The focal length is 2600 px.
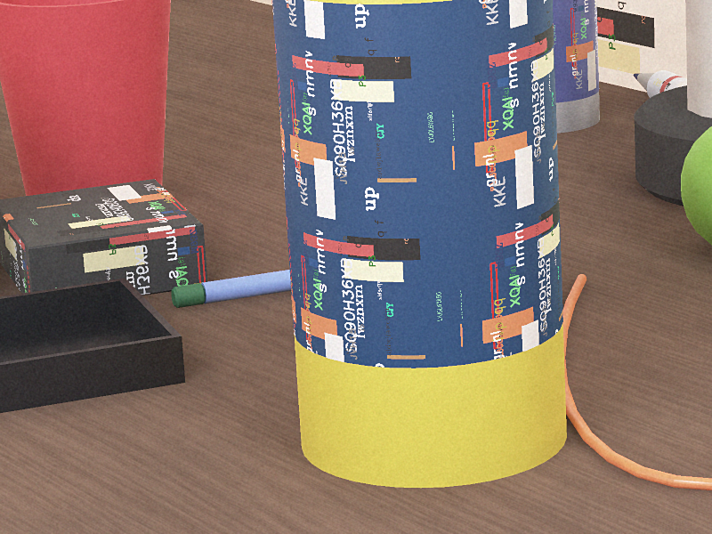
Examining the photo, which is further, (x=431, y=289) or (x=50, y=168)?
(x=50, y=168)

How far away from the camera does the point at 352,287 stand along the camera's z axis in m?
0.808

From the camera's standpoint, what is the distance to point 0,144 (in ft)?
4.238

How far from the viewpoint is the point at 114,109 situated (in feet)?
3.637

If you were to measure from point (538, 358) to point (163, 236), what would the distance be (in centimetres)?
24.8

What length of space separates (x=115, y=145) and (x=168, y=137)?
0.172 metres

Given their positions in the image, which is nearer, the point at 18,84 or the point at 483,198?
the point at 483,198

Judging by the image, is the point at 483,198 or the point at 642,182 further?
the point at 642,182

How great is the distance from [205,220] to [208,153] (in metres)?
0.120

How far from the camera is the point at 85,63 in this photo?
109.7 centimetres

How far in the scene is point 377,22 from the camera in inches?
30.63

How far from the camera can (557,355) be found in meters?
0.836

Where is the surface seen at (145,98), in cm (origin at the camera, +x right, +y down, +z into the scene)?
(-9.1, -7.3, 111.8)

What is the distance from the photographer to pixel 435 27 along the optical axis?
77.7 cm

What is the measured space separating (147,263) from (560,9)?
298 millimetres

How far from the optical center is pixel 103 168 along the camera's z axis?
111.7 cm

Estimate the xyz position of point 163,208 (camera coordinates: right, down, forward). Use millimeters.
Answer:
(-78, -24, 1057)

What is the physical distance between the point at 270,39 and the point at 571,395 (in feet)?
2.141

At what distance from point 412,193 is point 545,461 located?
0.105m

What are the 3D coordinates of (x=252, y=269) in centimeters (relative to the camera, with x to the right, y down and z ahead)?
(-4.2, 0.1, 106.1)

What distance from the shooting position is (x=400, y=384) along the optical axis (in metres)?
0.811
